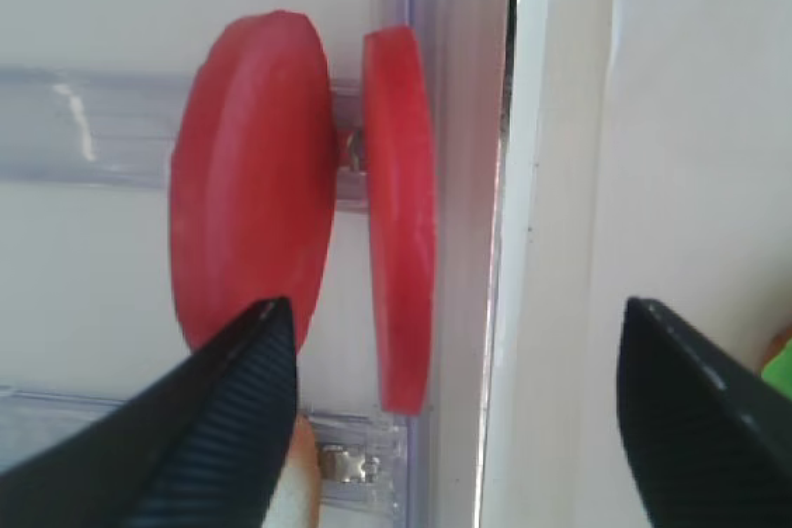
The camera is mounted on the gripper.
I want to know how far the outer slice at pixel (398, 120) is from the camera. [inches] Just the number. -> 5
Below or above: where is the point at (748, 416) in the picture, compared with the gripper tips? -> below
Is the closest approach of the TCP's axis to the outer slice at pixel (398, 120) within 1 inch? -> no
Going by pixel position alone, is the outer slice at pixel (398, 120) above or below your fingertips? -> above
